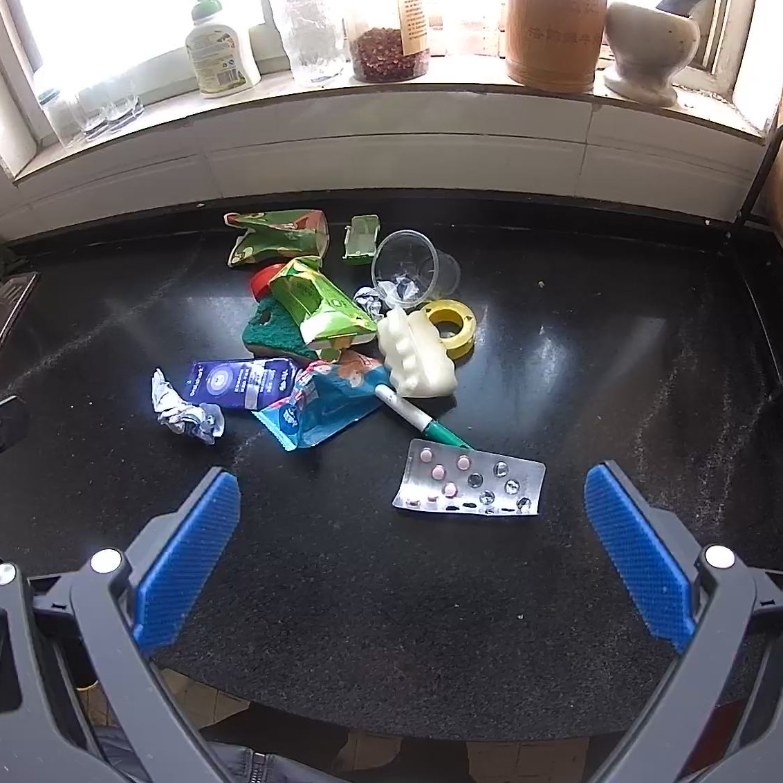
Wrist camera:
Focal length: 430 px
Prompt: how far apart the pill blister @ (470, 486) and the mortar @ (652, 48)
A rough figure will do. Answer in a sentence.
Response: They're about 44 cm apart.

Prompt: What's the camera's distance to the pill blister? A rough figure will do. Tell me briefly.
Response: Maybe 32 cm.

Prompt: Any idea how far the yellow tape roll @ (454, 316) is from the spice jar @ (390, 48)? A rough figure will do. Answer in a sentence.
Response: The distance is about 28 cm.

